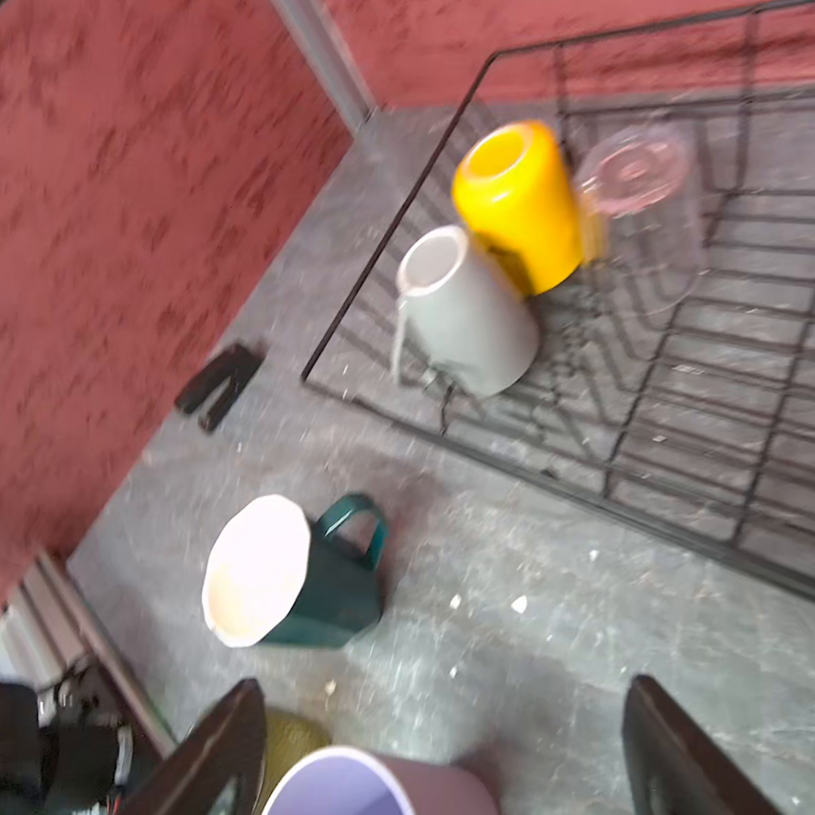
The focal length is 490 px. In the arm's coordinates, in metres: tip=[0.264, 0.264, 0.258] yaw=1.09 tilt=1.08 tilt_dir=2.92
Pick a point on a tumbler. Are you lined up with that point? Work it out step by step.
Tumbler: pixel (351, 813)
Where the gripper would land if lowered straight down: (626, 744)
Gap right in the image: about -0.135 m
Gap up in the image: about -0.031 m
Image right, in the arm's axes = (cos(yaw), sin(yaw)) = (cos(1.09), sin(1.09)) = (0.462, 0.887)
Image up, in the arm's axes = (-sin(yaw), cos(yaw)) = (-0.887, 0.462)
Move = gap right * image right + gap up * image up = -0.135 * (0.462, 0.887) + (-0.031) * (-0.887, 0.462) = (-0.035, -0.134) m
New position = tip + move = (0.264, 0.264) + (-0.035, -0.134) = (0.229, 0.130) m
Length of the move = sqrt((-0.035)^2 + (-0.134)^2) = 0.138 m
Lined up (within 0.02 m)? 0.138 >= 0.02, so no
